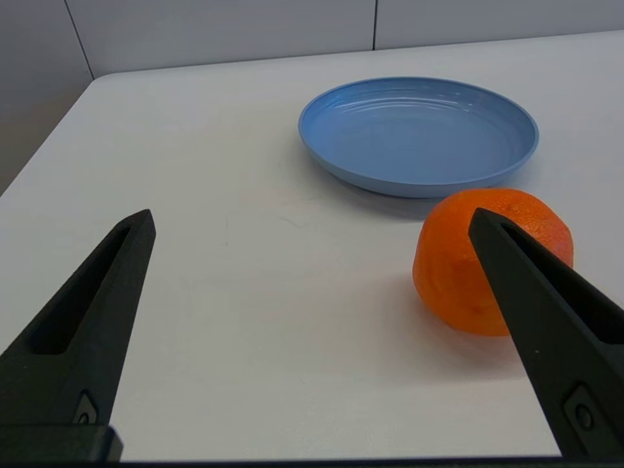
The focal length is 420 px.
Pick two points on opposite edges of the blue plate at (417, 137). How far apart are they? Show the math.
Physical size ≈ 19.3 cm
Edge pixels: (301, 137), (537, 137)
Apparent size = 537 - 301 = 236 px
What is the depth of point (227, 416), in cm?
21.1
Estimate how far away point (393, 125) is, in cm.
40.9
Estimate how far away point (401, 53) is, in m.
0.574
